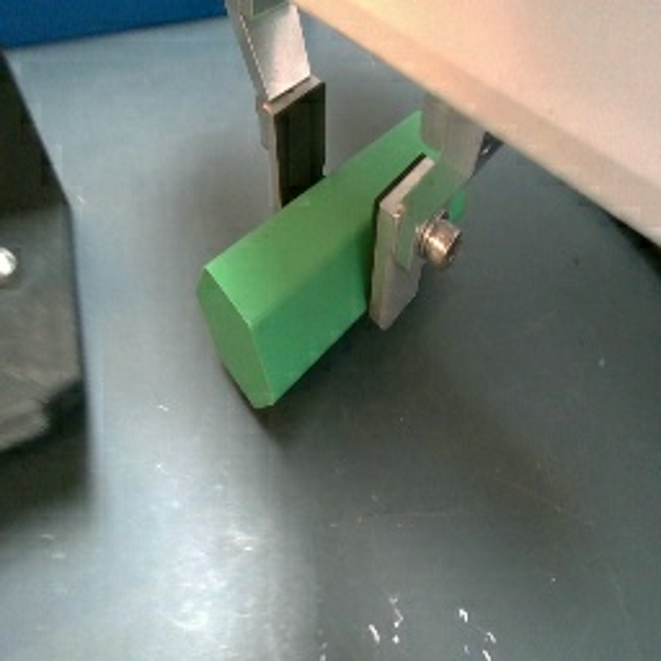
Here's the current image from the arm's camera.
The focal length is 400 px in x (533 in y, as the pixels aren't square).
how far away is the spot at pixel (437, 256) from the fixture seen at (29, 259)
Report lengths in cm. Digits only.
15.7
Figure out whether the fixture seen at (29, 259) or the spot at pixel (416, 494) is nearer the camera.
spot at pixel (416, 494)
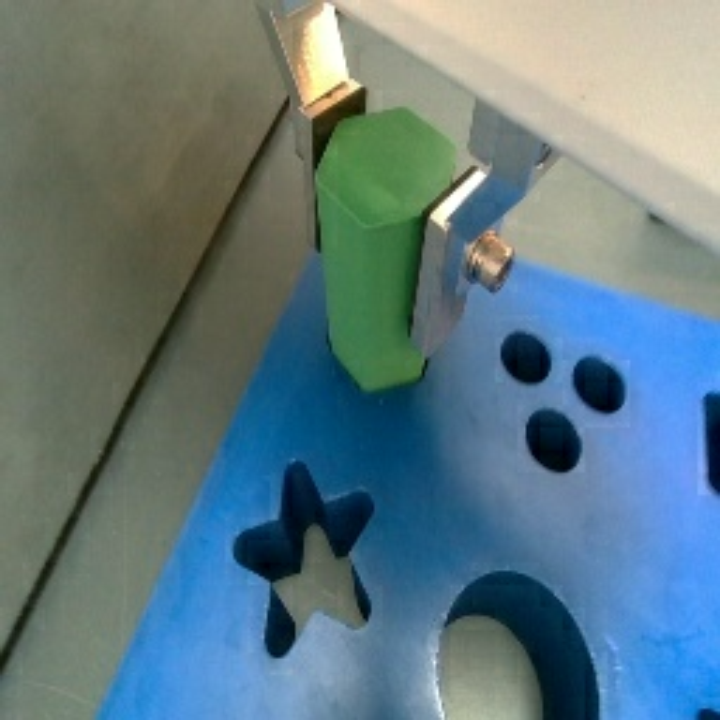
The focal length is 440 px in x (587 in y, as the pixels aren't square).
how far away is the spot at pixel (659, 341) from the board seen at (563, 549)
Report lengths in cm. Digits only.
7.6
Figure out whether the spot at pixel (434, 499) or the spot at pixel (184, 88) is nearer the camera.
spot at pixel (434, 499)
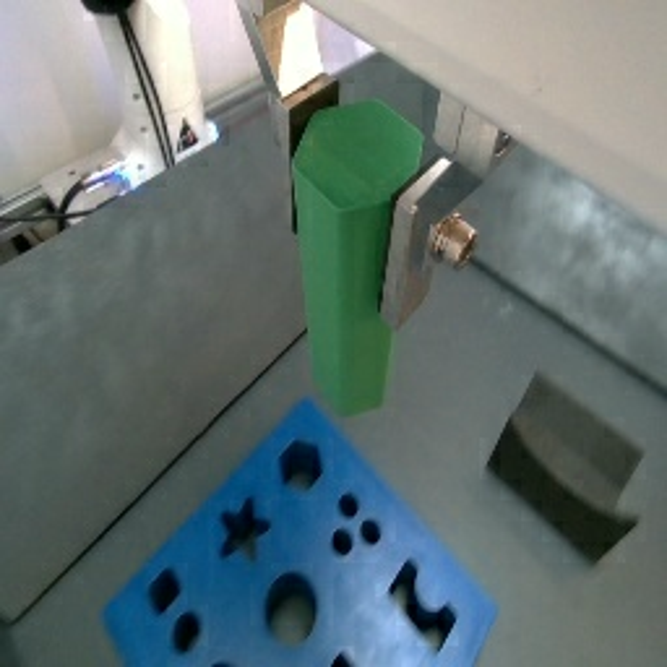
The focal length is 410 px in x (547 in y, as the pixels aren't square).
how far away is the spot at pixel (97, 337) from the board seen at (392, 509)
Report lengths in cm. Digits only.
31.0
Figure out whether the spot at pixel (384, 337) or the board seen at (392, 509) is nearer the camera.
spot at pixel (384, 337)
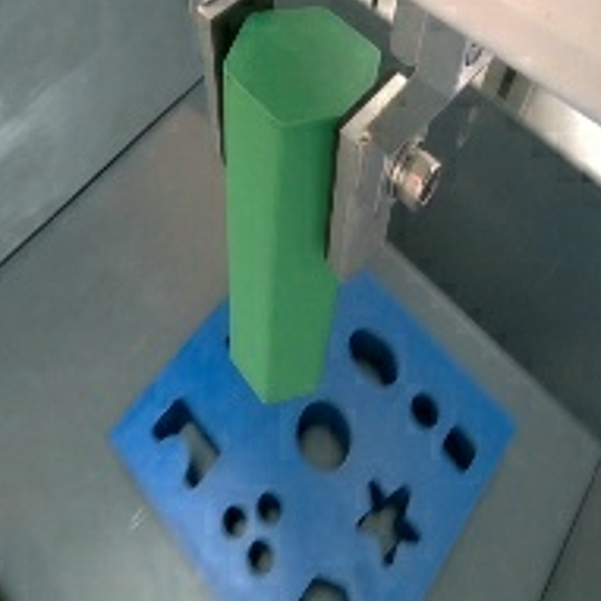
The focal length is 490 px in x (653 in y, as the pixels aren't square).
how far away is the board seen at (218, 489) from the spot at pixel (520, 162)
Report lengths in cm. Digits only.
30.0
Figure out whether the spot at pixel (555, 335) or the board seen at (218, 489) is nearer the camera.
board seen at (218, 489)
